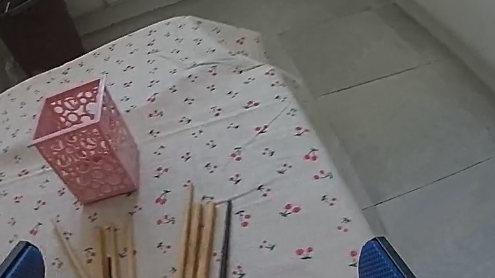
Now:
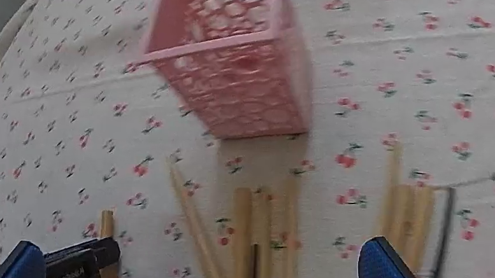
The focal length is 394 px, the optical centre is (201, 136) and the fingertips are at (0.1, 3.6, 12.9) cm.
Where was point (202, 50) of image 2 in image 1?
[62, 135]
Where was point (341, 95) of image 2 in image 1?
[157, 165]
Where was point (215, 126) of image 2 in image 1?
[79, 195]
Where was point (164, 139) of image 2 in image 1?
[48, 211]
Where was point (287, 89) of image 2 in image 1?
[114, 157]
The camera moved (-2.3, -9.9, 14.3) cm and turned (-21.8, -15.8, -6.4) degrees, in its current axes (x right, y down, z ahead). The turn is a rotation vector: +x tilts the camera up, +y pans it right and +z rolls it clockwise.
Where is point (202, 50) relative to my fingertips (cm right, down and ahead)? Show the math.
Same point in image 1: (62, 135)
Lens distortion: small
Corrected for the turn = (62, 135) rotated by (21.8, 15.8, 6.4) degrees = (180, -29)
Parallax in y = -29 − 50 = -79 px
Pixels from centre = -29 − 136 = -165 px
Depth = (focal length × move down − pixels from centre × move ahead) ÷ parallax = (394 × (-9.9) − (-165) × 14.3) ÷ (-79) = (-3900.6 − (-2359.5)) ÷ (-79) = -1541.1 ÷ (-79) = 19.5 cm
Right of the camera = (x − centre x) × depth ÷ focal length = (202 − 201) × 19.5 ÷ 394 = 0.0 cm
Down from the camera = (y − centre y) × depth ÷ focal length = (50 − 136) × 19.5 ÷ 394 = -4.3 cm
From the fingertips = (right, down, depth) − fingertips = (0.0, -4.3, 19.5) − (0.1, 3.6, 12.9) = (-0.1, -7.9, 6.6) cm
Between the fingers? no
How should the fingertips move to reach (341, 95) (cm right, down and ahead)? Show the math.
Same point in image 1: (157, 165)
Lens distortion: small
Corrected for the turn = (157, 165) rotated by (21.8, 15.8, 6.4) degrees = (274, 11)
Parallax in y = 11 − 95 = -84 px
Pixels from centre = 11 − 136 = -125 px
Depth = (focal length × move down − pixels from centre × move ahead) ÷ parallax = (394 × (-9.9) − (-125) × 14.3) ÷ (-84) = (-3900.6 − (-1787.5)) ÷ (-84) = -2113.1 ÷ (-84) = 25.2 cm
Right of the camera ≈ 9.3 cm
Down from the camera ≈ -2.8 cm
From the fingertips = (right, down, depth) − fingertips = (9.3, -2.8, 25.2) − (0.1, 3.6, 12.9) = (9.2, -6.4, 12.3) cm
Between the fingers? no
